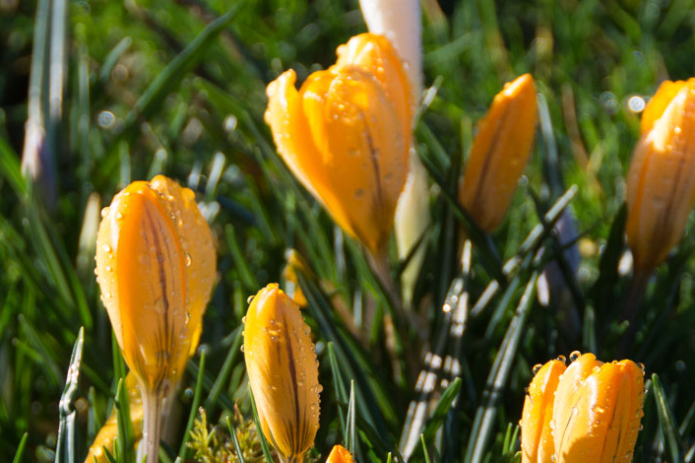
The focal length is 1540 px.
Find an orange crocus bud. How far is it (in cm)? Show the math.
Position in the image: (349, 134)
Edge pixels: (340, 47), (371, 252)
Size in the image = √((371 − 340)² + (252 − 47)²) = 207 px
Actual size ≈ 4.2 cm
Distance = focal length × actual size / size in the image = 1540 × 4.2 / 207 = 31.2 cm
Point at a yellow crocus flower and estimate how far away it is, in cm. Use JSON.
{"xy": [154, 293], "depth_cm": 27.8}
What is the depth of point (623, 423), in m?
0.258
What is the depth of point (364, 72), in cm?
30.1
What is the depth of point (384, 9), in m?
0.341
